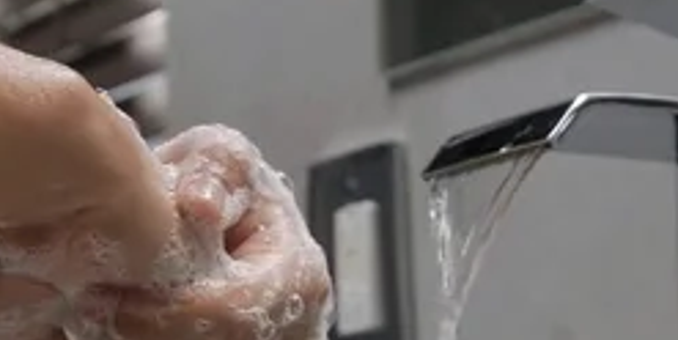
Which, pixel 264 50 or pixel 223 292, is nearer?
pixel 223 292

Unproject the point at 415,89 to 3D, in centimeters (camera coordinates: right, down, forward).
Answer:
(4, -4, 86)

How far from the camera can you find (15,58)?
0.51m

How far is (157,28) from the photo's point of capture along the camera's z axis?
1131mm

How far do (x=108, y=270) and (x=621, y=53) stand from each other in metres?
0.28

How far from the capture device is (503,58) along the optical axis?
82 centimetres

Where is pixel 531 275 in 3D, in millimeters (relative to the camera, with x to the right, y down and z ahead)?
(88, 48, 792)

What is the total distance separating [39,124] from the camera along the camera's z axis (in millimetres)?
514

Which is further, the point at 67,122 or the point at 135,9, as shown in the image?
the point at 135,9

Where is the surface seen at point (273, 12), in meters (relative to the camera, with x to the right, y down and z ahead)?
(-0.04, -0.09, 0.96)

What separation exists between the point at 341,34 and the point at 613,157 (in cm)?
25

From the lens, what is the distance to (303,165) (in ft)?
3.02

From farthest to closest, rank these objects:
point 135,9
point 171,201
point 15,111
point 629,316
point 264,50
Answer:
point 135,9 > point 264,50 > point 629,316 > point 171,201 > point 15,111

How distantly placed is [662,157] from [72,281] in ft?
0.75

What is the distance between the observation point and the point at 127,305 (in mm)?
613

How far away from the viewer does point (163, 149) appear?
0.67m

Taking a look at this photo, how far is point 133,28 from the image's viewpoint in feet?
3.78

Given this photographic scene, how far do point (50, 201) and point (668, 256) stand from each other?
29 centimetres

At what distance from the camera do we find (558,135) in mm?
581

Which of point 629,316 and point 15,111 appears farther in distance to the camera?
point 629,316

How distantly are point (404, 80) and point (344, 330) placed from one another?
129 mm

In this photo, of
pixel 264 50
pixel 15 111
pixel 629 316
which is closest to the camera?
pixel 15 111

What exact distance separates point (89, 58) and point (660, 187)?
1.82 ft
